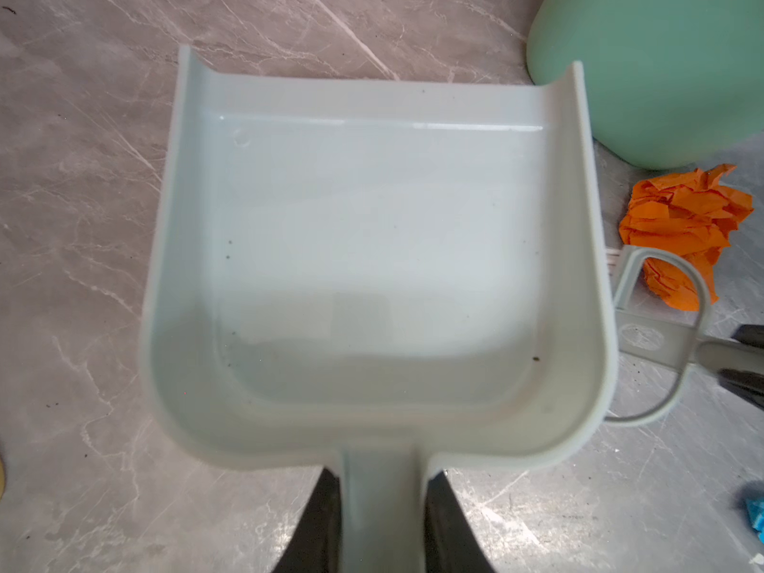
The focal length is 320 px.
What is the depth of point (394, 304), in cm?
10.9
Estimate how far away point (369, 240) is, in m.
0.11
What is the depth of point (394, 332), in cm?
10.7
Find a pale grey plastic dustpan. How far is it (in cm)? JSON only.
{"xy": [379, 331], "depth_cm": 10.7}
